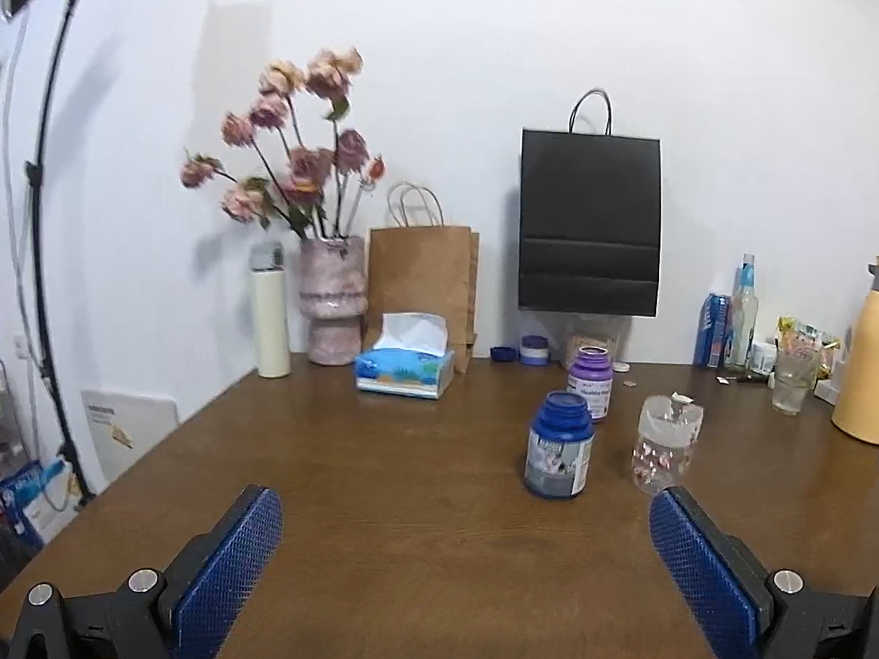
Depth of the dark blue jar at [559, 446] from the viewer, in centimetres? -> 39.2
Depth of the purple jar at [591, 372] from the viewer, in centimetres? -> 56.9
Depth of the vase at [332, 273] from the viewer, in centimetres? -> 73.0
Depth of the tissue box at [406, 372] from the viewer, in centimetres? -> 64.4
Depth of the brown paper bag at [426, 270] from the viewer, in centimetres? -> 77.4
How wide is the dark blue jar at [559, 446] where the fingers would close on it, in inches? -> 2.4
